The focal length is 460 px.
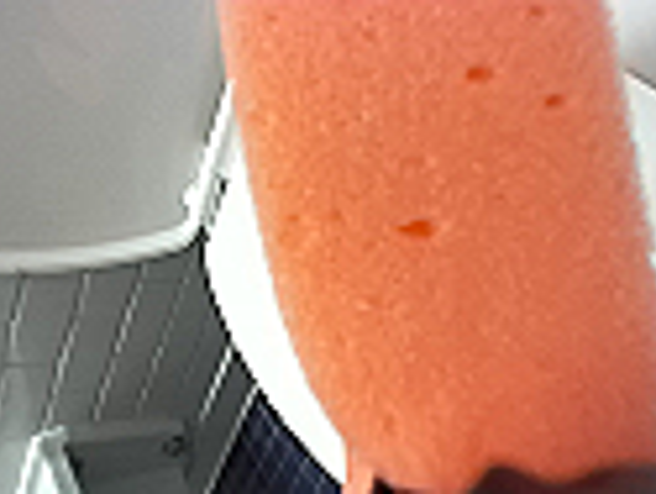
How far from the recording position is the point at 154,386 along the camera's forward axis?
97.4 cm

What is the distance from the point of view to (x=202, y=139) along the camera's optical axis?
421 millimetres

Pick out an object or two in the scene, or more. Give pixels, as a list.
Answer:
- sponge (453, 239)

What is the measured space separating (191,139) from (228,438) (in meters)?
0.926

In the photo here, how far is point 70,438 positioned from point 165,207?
2.263 feet

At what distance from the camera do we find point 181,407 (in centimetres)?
103.9

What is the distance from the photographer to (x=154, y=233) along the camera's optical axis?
1.414 feet

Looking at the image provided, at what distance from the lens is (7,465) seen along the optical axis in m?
0.870

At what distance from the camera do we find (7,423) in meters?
0.828

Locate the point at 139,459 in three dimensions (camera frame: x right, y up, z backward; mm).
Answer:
(-394, -445, -976)

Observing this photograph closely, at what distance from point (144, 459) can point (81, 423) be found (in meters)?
0.155

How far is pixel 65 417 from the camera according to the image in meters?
0.891

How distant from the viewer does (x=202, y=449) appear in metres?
1.120

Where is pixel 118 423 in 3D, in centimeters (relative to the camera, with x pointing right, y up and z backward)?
(-43.1, -36.3, -96.5)
